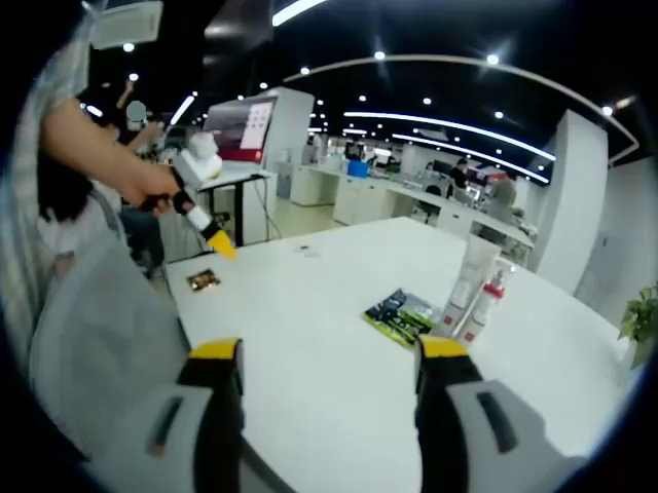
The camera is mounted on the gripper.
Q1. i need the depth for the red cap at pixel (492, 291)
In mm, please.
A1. roughly 251mm

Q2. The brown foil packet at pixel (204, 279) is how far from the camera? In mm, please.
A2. roughly 376mm

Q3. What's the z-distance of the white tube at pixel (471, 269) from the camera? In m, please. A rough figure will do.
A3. roughly 0.28m

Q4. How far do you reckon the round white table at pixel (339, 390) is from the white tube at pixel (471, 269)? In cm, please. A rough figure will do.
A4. roughly 25cm

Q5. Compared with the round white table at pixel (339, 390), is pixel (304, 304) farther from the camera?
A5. yes

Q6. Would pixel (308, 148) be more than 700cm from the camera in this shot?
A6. no

